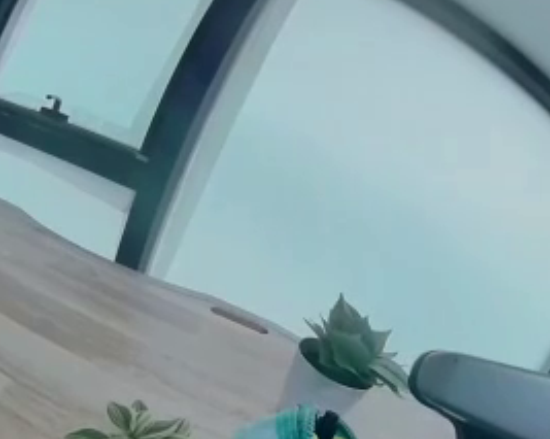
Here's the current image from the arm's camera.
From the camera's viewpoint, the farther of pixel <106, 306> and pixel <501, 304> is pixel <501, 304>.
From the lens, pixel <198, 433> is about 0.265 meters away.
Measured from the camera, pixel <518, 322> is 0.928 meters away.
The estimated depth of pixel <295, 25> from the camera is 0.904 meters.
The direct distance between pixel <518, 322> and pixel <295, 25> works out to 1.272 meters.
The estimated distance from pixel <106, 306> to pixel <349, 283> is 0.716 meters.
